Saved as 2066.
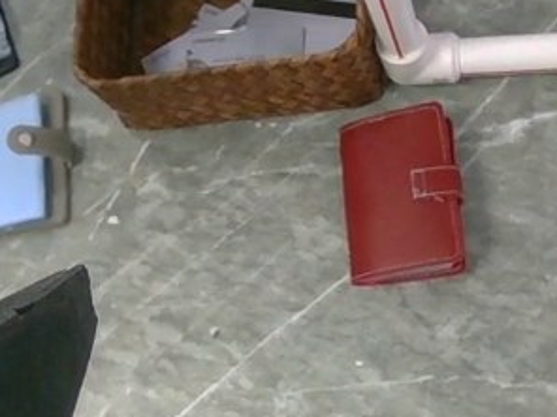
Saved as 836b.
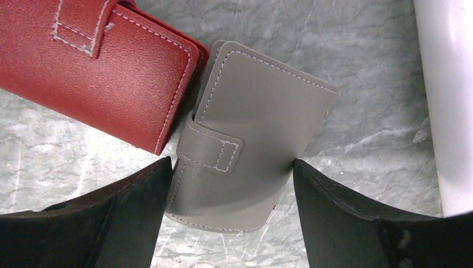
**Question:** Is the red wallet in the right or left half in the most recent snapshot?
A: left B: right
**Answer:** A

